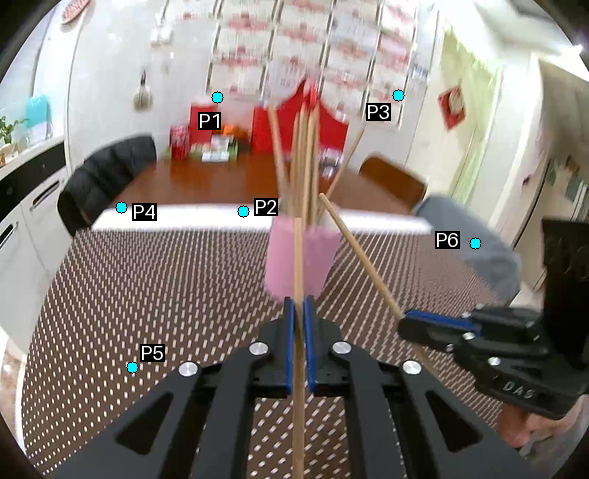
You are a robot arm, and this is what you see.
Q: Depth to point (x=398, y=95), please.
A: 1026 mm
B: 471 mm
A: A
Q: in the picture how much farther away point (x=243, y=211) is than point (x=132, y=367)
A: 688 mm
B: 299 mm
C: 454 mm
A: B
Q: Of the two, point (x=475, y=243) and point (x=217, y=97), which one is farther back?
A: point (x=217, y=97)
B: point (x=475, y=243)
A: A
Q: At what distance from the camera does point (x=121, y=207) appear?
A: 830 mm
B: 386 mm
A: B
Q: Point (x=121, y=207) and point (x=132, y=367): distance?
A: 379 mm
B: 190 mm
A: A
